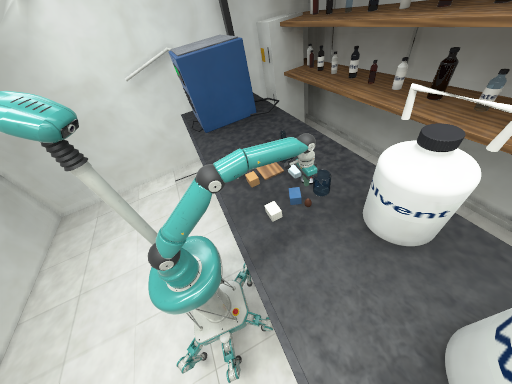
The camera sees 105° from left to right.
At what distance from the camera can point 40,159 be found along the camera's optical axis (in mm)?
2312

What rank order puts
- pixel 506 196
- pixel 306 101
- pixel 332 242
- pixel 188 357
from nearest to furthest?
pixel 332 242
pixel 188 357
pixel 506 196
pixel 306 101

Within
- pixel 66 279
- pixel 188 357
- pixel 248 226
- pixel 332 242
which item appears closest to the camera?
pixel 332 242

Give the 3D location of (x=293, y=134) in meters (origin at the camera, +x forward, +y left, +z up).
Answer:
(1.568, -0.300, 0.460)

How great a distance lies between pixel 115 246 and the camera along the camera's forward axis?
7.315 feet

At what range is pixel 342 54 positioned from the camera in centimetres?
233.4

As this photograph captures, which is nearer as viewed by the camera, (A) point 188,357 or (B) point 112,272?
(A) point 188,357

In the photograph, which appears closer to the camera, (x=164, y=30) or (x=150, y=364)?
(x=150, y=364)

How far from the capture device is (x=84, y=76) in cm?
205.0

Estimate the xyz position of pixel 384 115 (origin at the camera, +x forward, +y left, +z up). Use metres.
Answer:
(2.174, -1.425, 0.848)

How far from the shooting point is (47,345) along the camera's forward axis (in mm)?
1618

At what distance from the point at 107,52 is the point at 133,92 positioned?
39.9 centimetres

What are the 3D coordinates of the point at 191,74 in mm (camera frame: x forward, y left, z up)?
(1544, 508, 925)

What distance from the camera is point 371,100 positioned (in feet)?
5.15

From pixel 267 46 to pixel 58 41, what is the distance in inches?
82.31

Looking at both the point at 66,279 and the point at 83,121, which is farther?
the point at 83,121

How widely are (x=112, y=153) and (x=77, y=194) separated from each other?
2.623 feet

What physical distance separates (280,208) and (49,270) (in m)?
2.77

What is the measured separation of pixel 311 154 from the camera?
0.79m

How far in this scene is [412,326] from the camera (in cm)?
62.7

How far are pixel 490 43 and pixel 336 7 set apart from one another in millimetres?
1513

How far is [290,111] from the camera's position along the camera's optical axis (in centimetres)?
292.2

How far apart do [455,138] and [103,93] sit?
116.29 inches
